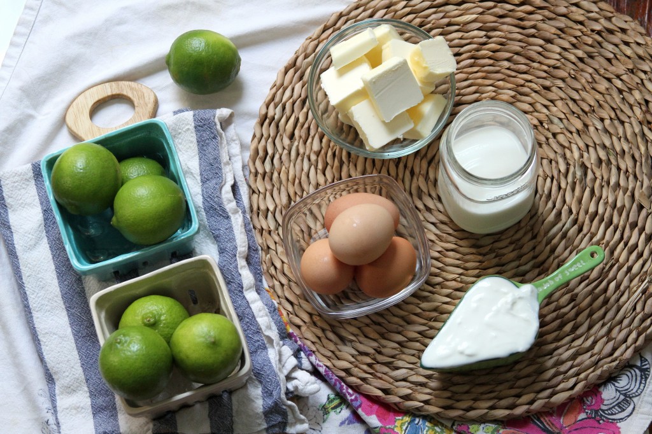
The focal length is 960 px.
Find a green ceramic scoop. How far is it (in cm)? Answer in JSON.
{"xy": [542, 293], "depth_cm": 75.4}
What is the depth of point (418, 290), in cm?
79.5
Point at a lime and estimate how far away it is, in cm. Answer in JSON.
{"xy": [202, 62], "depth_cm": 81.3}
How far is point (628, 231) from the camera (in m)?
0.787
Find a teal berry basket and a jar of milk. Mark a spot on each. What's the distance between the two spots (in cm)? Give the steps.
Teal berry basket: at (97, 227), depth ~ 79.7 cm
Jar of milk: at (488, 167), depth ~ 75.7 cm
Offset across the image ~ 32.1 cm
Depth offset = 79.7 - 75.7 = 4.0 cm
Total distance = sqrt(offset across the image**2 + depth offset**2) = sqrt(32.1**2 + 4.0**2) = 32.3 cm
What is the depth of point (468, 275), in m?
0.792
